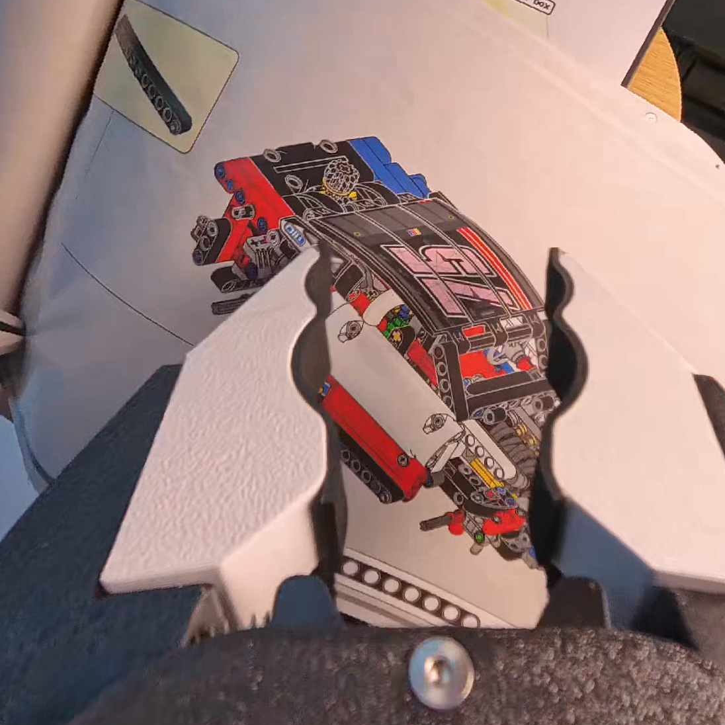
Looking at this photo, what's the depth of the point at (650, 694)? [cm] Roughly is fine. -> 5 cm, roughly.
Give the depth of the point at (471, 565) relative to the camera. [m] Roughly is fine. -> Its depth is about 0.18 m.
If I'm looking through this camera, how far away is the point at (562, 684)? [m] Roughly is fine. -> Around 0.05 m.
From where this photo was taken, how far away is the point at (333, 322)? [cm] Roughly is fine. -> Approximately 17 cm.
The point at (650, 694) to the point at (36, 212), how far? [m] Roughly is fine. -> ~0.23 m
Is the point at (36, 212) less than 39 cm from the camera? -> yes
